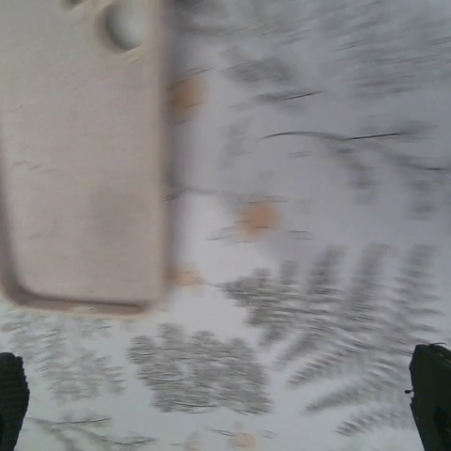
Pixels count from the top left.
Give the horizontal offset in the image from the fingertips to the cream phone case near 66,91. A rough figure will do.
6 cm to the left.
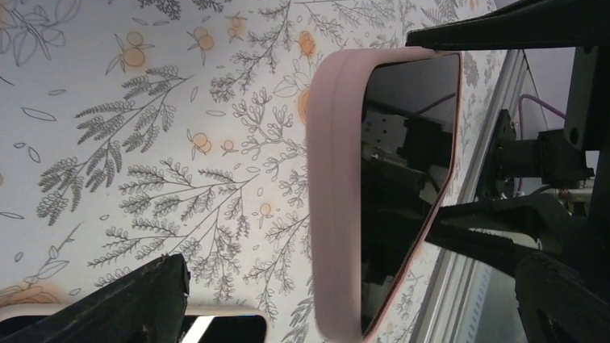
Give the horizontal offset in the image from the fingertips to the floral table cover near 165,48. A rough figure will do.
11 cm to the left.
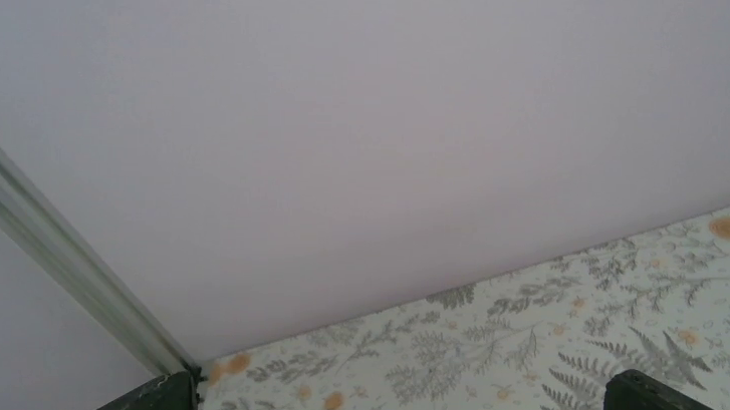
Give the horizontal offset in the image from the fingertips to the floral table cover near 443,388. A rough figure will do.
4 cm to the right.
